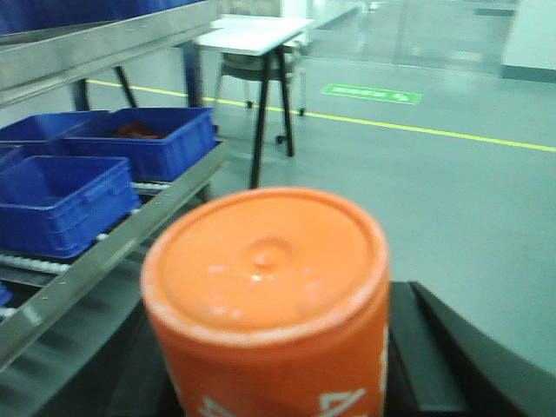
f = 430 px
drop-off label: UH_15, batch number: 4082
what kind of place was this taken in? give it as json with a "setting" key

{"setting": "indoor industrial or warehouse-like space"}

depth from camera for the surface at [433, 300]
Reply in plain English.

Roughly 10.3 cm from the viewpoint.

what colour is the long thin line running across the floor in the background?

yellow

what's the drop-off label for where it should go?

the drop-off label is UH_15.

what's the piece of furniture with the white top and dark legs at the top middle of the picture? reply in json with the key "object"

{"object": "table"}

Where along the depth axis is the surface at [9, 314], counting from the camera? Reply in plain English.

It's roughly 100.7 cm from the lens.

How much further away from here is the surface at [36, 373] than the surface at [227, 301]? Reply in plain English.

121.1 cm, approximately.

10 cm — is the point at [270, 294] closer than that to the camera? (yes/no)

Yes.

